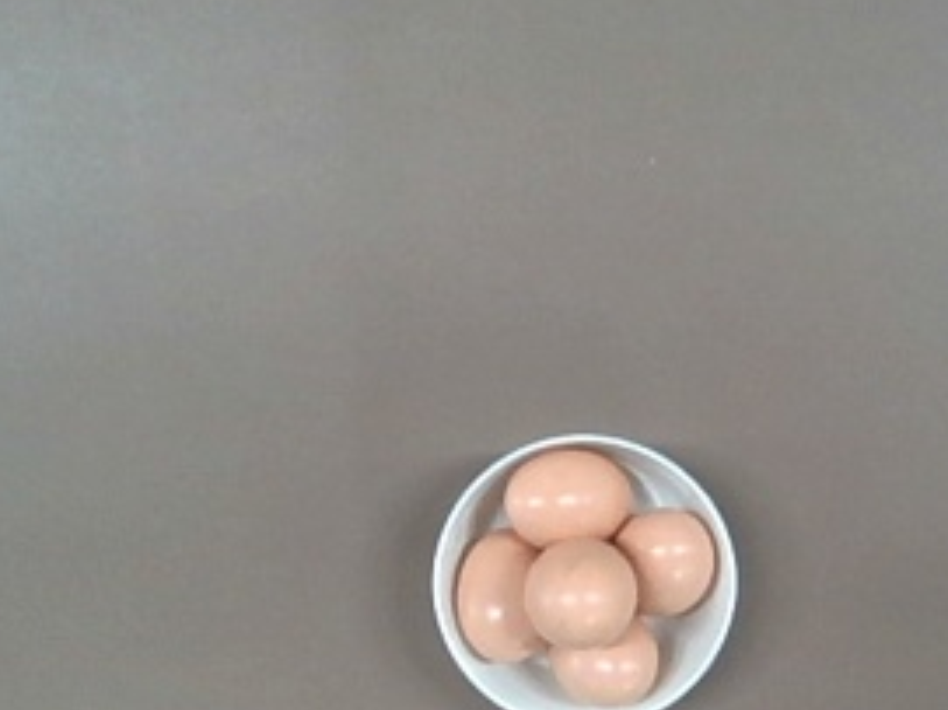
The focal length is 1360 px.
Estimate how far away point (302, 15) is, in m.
0.542
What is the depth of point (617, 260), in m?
0.557
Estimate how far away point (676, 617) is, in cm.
55.2
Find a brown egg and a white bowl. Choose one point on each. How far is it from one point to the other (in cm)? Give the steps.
Brown egg: at (564, 491), depth ~ 52.5 cm
White bowl: at (526, 690), depth ~ 54.9 cm
Difference across the image ~ 8.2 cm
Depth difference = 54.9 - 52.5 = 2.4 cm
Total distance = sqrt(difference across the image**2 + depth difference**2) = sqrt(8.2**2 + 2.4**2) = 8.5 cm
